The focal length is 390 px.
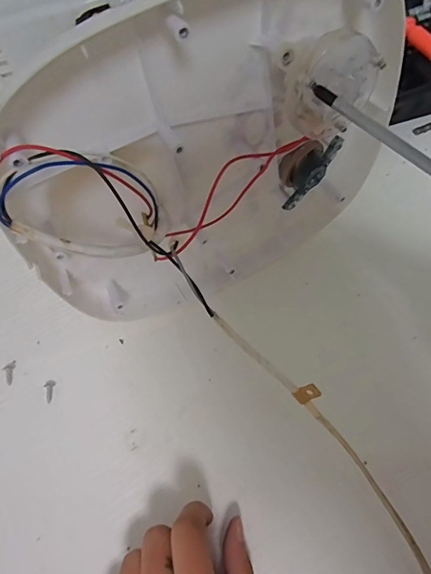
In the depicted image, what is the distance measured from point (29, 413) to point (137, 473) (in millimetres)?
84

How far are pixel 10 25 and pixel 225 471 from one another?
0.384 m

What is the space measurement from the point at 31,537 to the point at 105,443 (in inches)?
2.56

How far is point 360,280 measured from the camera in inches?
11.76

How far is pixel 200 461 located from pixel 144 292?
121mm

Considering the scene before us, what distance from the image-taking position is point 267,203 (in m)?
0.289

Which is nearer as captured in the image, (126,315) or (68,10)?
(126,315)

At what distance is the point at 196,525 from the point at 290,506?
7.1 cm

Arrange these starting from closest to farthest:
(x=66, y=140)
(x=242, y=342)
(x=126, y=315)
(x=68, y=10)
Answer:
1. (x=66, y=140)
2. (x=242, y=342)
3. (x=126, y=315)
4. (x=68, y=10)

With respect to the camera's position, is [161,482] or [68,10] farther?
[68,10]

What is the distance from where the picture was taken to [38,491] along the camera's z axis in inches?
9.86

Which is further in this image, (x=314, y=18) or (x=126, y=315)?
(x=126, y=315)

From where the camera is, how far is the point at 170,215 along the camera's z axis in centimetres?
25.9

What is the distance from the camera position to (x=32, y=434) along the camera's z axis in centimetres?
26.5

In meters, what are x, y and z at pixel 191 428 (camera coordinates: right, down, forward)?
(-0.016, 0.093, 0.264)

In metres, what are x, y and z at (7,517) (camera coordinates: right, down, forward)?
(-0.127, 0.140, 0.245)

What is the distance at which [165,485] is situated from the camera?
25.0 cm

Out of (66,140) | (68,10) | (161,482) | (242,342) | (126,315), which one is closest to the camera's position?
(66,140)

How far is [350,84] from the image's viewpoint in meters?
0.198

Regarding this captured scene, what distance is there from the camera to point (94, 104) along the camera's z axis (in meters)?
0.184

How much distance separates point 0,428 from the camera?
267 mm

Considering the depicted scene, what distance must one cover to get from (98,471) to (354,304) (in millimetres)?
210

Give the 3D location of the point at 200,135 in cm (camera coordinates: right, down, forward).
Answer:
(-0.8, -8.5, 22.0)
